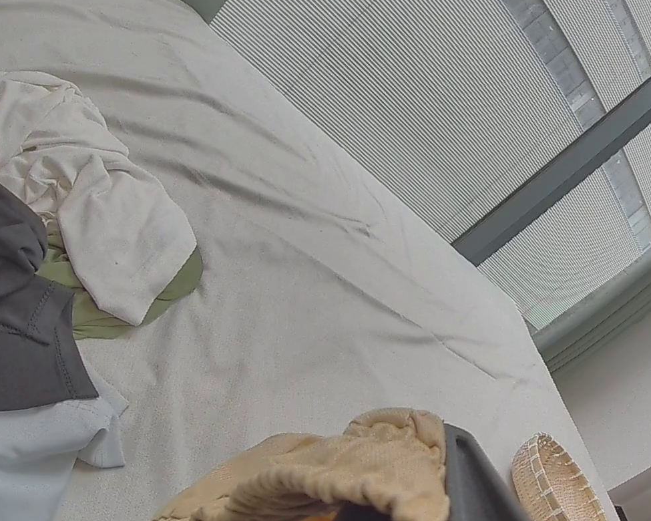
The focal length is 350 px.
Given the surface at 590,72 and the surface at 462,331, the farther one from the lens is the surface at 590,72.
In this photo, of the surface at 378,325 and the surface at 614,222, the more distant one is the surface at 614,222.
From where the picture was taken, the surface at 495,193 is about 132.1 centimetres away.
The estimated depth of the surface at 365,212 from the camera is 87.3 centimetres.
The camera is separated from the surface at 457,38 by 98.6 centimetres.
Taking depth into account, the surface at 365,212 and the surface at 457,38 are 72.5 centimetres apart.
